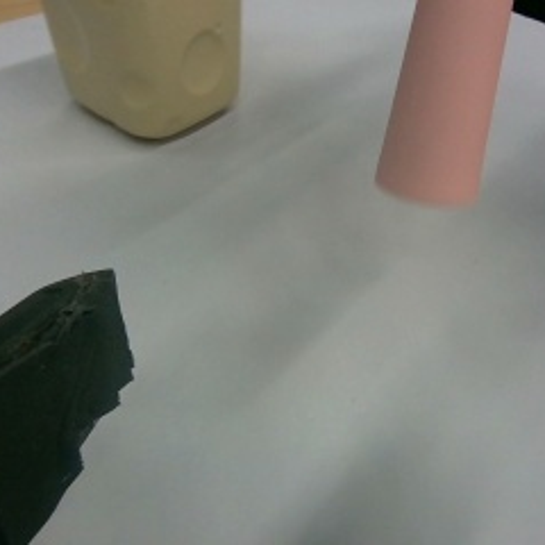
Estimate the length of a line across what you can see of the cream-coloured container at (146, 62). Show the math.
Physical size ≈ 9.7 cm
Edges: (62, 70), (239, 70)
Size in pixels = 239 - 62 = 177 px
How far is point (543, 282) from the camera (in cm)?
24.8
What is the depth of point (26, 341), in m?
0.065
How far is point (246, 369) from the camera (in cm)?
19.5
